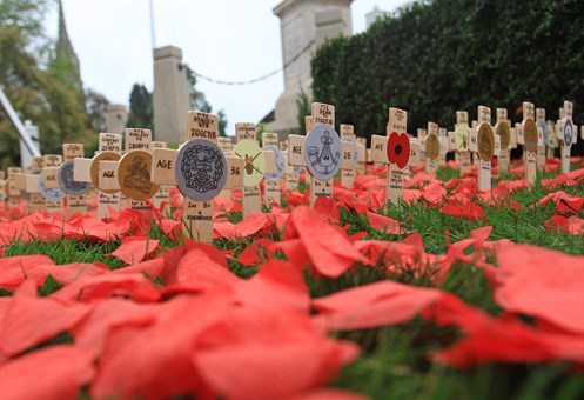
- Tell which is farther away: the round metal badge near (200,170) or the red poppy petal near (374,305). Answer in a sentence.
- I'd go with the round metal badge.
- Based on this photo, what's the distance between the wooden cross near (197,173) and the round metal badge near (200,170)? Tell me briefly.
- 0.3 cm
- pixel (46,272) vs the wooden cross near (197,173), which is further away
Answer in a sentence.
- I'd go with the wooden cross near (197,173).
- Are the camera and pixel (85,240) separated by more than 30 cm?
- yes
- What is the distance between the camera and pixel (52,307)? Answer in a sentence.
- The camera is 40.5 cm from pixel (52,307).
- Need depth of pixel (4,274) from the camera. Tell me briefly.
- Looks like 50.5 cm.
